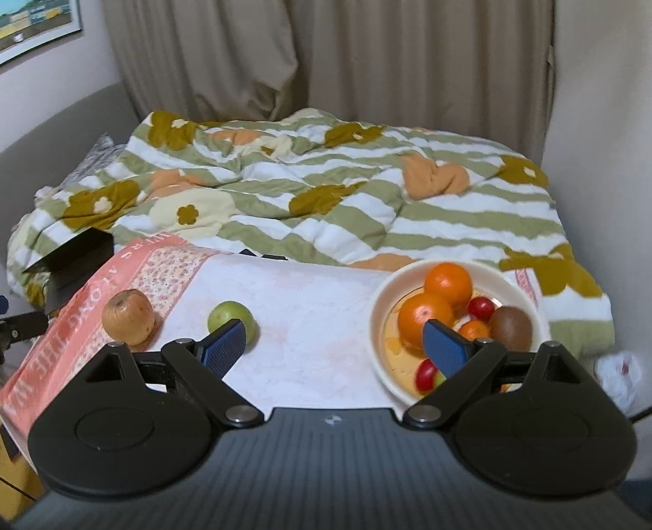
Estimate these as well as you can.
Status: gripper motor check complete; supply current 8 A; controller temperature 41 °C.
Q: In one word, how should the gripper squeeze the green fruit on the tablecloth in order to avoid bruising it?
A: Gently
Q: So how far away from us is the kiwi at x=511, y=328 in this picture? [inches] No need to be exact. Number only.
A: 11
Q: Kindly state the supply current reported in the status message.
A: 8 A
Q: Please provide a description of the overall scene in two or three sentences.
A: A black gripper with blue pads faces a table covered by a white and reddish cloth, on which rest a bowl of assorted produce, a round brown item resembling an onion, and a green fruit. Behind the table is a bed with a striped, floral duvet, set against a closed taupe curtain.
